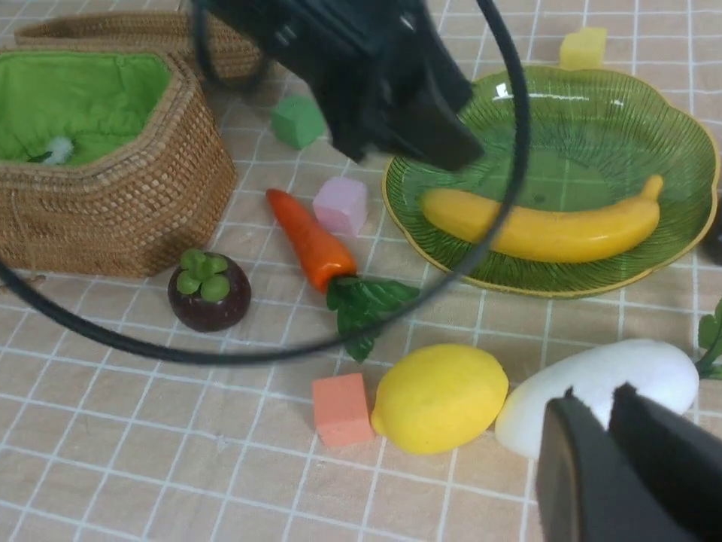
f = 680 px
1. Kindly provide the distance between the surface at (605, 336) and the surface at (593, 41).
about 28.9 centimetres
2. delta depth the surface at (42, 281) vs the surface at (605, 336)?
about 11.6 centimetres
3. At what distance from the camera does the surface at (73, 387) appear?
about 53.3 centimetres
